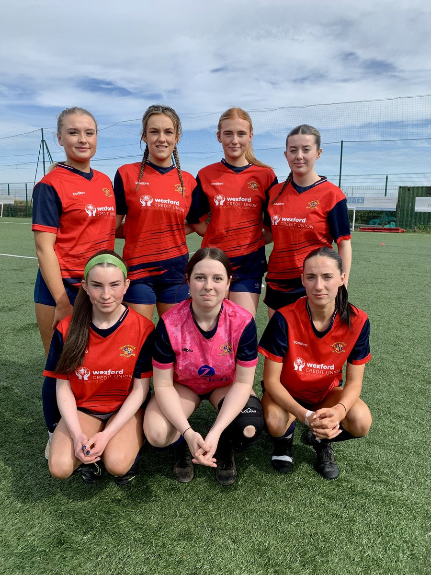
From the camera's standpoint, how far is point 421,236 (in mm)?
16938

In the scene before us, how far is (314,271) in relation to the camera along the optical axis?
7.48 feet

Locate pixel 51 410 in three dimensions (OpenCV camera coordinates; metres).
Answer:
(-0.92, 0.70, 2.38)

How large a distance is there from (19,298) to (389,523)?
5536 mm

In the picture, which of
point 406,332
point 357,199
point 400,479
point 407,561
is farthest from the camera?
point 357,199

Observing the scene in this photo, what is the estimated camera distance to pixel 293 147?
8.73 ft

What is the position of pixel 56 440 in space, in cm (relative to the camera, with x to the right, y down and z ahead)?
(-82, 79, 217)

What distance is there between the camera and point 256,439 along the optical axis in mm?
2316

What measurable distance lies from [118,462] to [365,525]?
3.98 feet

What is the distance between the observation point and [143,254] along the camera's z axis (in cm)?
277

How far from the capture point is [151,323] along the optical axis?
2.46 meters

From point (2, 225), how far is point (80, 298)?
66.6 ft

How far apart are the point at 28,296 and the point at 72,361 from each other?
4469mm

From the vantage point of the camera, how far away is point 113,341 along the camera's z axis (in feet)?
7.58

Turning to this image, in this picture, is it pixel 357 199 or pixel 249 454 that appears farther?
pixel 357 199

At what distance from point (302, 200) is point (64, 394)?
1.83 meters

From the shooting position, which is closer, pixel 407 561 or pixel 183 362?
pixel 407 561

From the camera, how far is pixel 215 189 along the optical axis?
2.96 m

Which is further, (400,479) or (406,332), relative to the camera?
(406,332)

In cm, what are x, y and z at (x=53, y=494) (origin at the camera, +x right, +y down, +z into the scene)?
(-82, 105, 215)

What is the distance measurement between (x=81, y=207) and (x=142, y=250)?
0.48 m

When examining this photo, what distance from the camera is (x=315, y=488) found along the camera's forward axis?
2.22 meters

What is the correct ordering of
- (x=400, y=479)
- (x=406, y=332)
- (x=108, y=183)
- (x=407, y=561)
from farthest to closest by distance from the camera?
1. (x=406, y=332)
2. (x=108, y=183)
3. (x=400, y=479)
4. (x=407, y=561)
